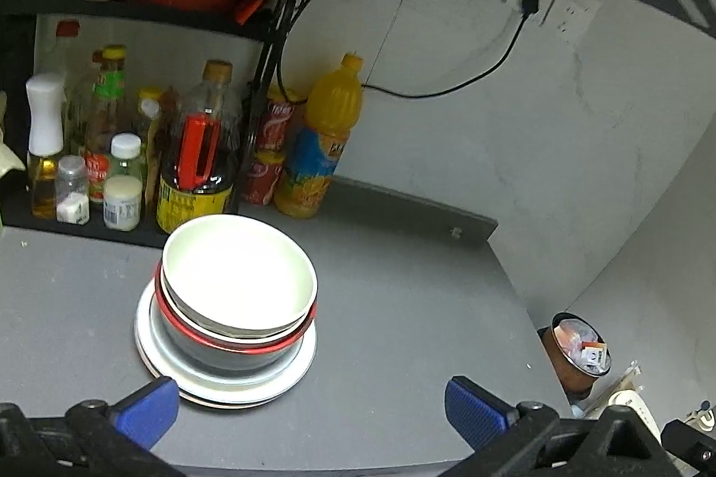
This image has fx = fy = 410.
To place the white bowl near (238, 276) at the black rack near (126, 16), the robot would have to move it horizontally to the left in the image.
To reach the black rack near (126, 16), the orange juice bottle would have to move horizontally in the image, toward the left.
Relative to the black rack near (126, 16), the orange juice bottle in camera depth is farther.
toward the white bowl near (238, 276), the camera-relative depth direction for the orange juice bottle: closer
